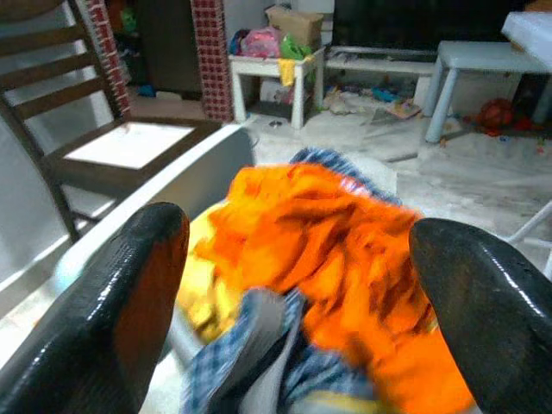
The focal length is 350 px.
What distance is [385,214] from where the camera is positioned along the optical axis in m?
0.334

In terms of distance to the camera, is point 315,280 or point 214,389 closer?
point 214,389

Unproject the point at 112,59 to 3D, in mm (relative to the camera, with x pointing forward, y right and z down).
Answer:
(1236, -587, -523)

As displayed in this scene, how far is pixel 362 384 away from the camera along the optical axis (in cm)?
26.3

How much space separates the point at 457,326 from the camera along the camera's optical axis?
0.262 ft

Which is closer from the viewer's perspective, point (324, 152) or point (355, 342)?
point (355, 342)

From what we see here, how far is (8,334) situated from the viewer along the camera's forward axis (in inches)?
38.67

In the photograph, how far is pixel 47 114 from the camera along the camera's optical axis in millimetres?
1060

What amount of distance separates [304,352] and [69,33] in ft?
3.904

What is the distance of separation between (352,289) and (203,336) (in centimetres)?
13.6

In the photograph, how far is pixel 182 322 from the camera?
1.009 feet

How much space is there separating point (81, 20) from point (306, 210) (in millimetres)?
1136

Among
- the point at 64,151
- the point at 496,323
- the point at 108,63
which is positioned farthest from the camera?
the point at 108,63

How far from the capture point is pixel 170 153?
0.943 metres

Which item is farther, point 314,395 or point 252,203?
point 252,203

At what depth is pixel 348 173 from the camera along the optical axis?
1.633 feet

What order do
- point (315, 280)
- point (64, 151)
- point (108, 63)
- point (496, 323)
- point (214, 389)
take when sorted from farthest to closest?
1. point (108, 63)
2. point (64, 151)
3. point (315, 280)
4. point (214, 389)
5. point (496, 323)

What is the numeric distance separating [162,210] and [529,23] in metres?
1.069

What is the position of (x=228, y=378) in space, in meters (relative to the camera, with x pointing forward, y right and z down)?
(0.248, -0.035, 0.123)

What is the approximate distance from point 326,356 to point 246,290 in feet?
0.278

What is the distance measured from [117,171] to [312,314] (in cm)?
74.6

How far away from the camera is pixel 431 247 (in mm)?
91

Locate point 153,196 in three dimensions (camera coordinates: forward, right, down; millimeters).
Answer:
(411, -146, -11)
